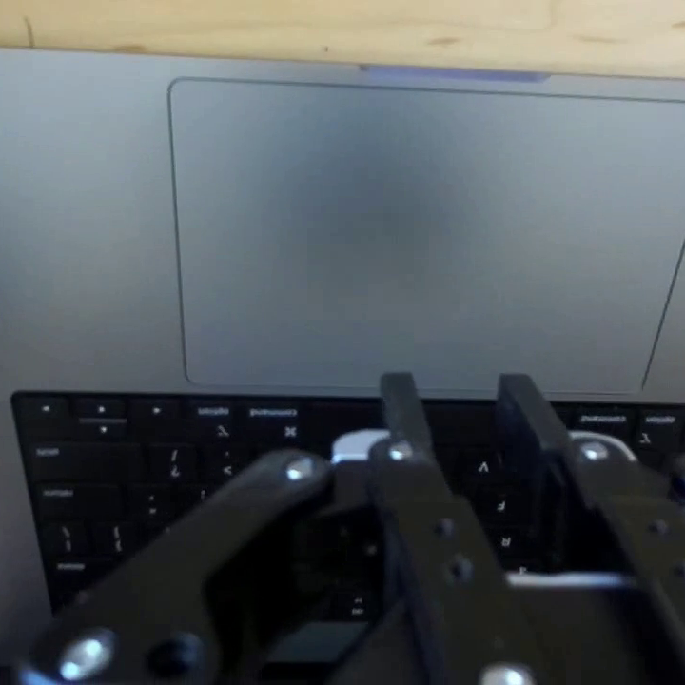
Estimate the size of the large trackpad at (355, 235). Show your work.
Real span ≈ 15.9 cm
Edge pixels: (179, 232), (682, 242)
Apparent span = √((682 − 179)² + (242 − 232)²) = 503 px
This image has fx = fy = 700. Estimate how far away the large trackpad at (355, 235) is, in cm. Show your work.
Distance = focal length × real span ÷ apparent span = 700 × 15.9 ÷ 503 = 22.1 cm
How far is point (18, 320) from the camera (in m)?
0.226
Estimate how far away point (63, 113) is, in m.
0.196
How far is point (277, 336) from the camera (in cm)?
23.3
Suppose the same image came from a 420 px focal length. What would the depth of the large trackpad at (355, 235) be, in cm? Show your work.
Distance = focal length × real span ÷ apparent span = 420 × 15.9 ÷ 503 = 13.3 cm
